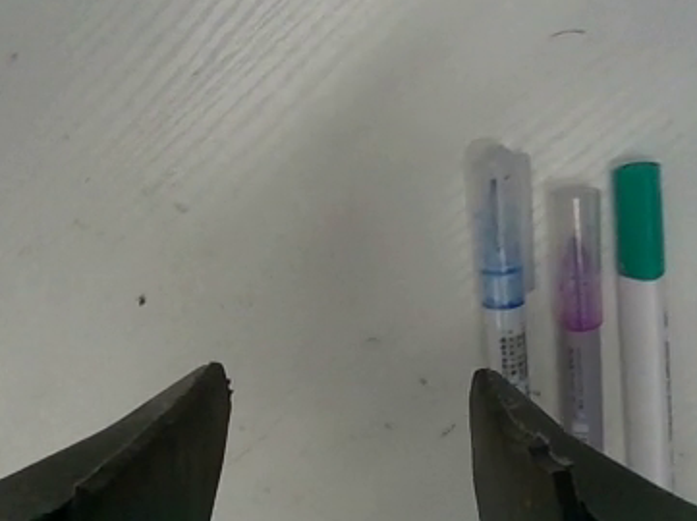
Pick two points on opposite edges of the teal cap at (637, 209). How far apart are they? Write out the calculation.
True span ≈ 3.1 cm
Edges: (635, 163), (642, 278)
Span in the image = √((642 − 635)² + (278 − 163)²) = 115 px
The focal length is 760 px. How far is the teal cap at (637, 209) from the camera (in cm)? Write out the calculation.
Distance = focal length × true span ÷ span in the image = 760 × 3.1 ÷ 115 = 20.5 cm
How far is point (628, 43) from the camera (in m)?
0.20
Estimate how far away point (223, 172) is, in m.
0.21
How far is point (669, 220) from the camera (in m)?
0.21
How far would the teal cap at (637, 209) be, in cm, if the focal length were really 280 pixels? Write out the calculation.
Distance = focal length × true span ÷ span in the image = 280 × 3.1 ÷ 115 = 7.5 cm
